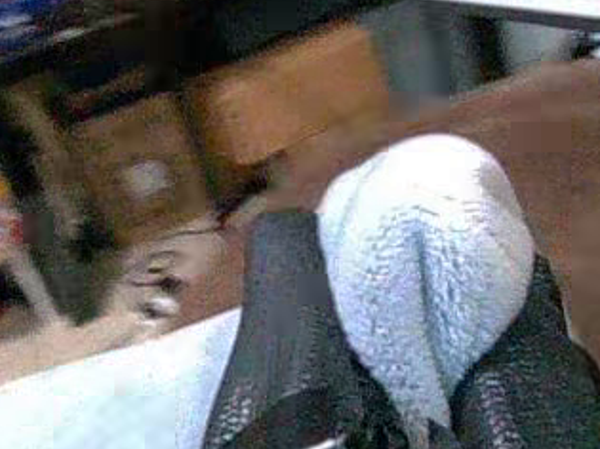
> How far into the scene is the spot at (151, 419), counting from the camera? In inches, please.
3.5 inches.
> Work out how far the spot at (439, 371) is from the camera's viewpoint. In inches, please.
2.7 inches.
> checking depth order, the spot at (555, 383) or the spot at (480, 39) nearer the camera?
The spot at (555, 383).
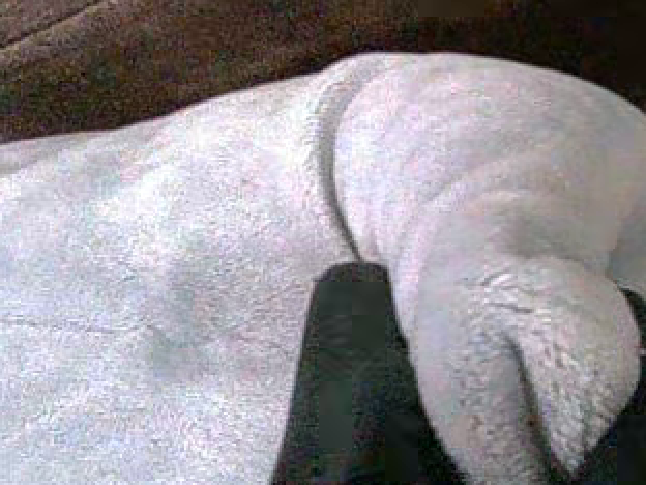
> How far into the scene is the spot at (417, 214), counting from the camera? In inches, please.
3.1 inches.
> Work out how far the spot at (263, 347) is from the camera's viewpoint. In inches, please.
4.2 inches.
> checking depth order, the spot at (475, 144) or the spot at (32, 239) nearer the camera?
The spot at (475, 144).
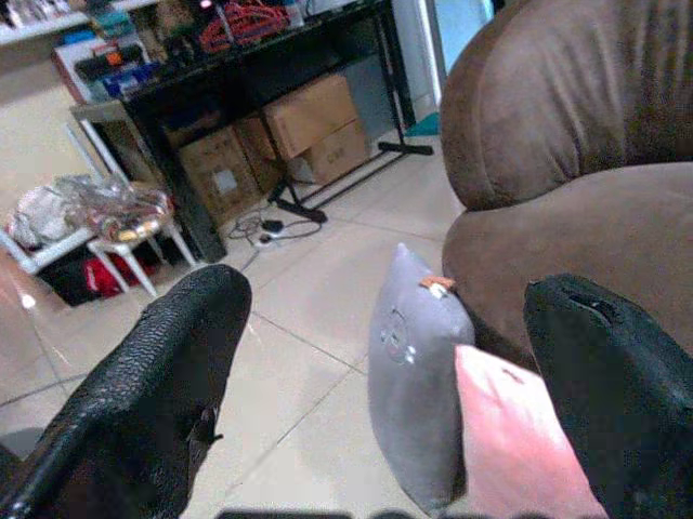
> How far into the scene is the spot at (177, 491), counting from the camera? In inches, please.
2.8 inches.
> Work out how far the spot at (476, 479) is from the camera's viewpoint. In inches, please.
22.1 inches.
> checking depth order, the spot at (160, 302) or the spot at (528, 224) nearer the camera?
The spot at (160, 302).
